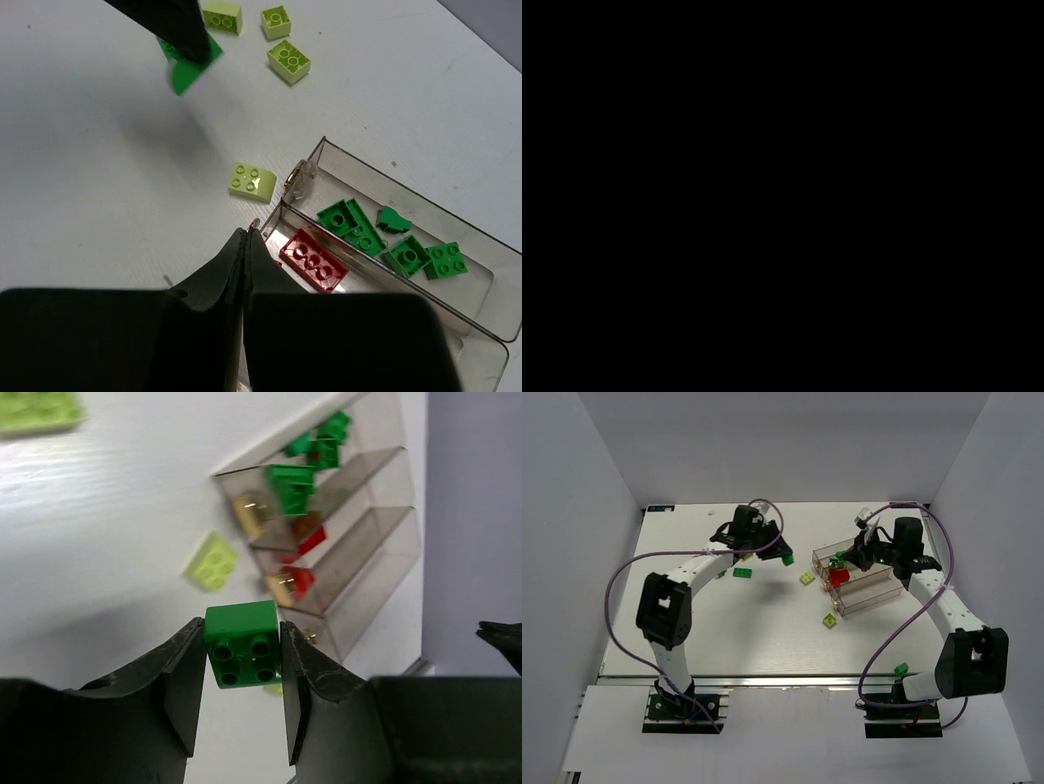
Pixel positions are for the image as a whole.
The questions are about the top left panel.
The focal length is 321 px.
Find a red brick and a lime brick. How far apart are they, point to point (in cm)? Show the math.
Red brick: at (314, 260), depth ≈ 32.6 cm
Lime brick: at (252, 181), depth ≈ 34.9 cm
Difference across the image ≈ 10.3 cm
Depth difference = 34.9 − 32.6 = 2.3 cm
Straight-line distance = √(difference across the image² + depth difference²) = √(10.3² + 2.3²) = 10.6 cm
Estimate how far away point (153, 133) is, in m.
0.39
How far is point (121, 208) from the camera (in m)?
0.36
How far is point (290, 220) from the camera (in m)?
0.33
